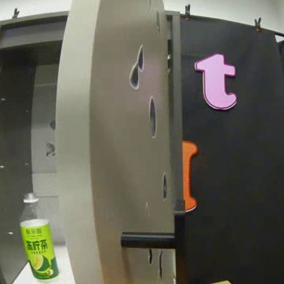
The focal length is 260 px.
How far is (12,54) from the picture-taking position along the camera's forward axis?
188 mm

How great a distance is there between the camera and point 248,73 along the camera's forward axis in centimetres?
37.2

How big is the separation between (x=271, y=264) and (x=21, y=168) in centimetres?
40.9

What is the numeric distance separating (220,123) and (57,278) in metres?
0.306

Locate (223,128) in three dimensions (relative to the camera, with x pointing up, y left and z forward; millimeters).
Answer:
(24, -119, 354)

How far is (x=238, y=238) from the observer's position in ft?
1.103

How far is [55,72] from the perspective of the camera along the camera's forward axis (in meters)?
0.265

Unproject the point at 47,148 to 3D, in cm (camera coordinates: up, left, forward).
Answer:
(-0.5, 10.3, 26.0)

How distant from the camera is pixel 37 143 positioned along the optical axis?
25.7 cm

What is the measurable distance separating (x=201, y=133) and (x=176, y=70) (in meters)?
0.197

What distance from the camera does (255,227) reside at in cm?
34.1

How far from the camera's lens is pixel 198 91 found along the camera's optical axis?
0.356m

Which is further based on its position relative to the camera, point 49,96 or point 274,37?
point 274,37

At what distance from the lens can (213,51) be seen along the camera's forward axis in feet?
1.209

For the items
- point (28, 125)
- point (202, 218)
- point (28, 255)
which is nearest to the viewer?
point (28, 255)

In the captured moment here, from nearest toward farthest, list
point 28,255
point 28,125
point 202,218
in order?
1. point 28,255
2. point 28,125
3. point 202,218

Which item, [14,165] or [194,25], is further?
[194,25]

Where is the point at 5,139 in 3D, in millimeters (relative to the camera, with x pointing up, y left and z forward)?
(7, 114, 187)

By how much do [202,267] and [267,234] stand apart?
12.3cm

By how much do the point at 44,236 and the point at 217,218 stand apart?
10.34 inches

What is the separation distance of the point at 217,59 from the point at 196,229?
0.980 ft

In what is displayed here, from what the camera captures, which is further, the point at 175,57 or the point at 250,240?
the point at 250,240

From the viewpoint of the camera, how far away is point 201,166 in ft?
1.130
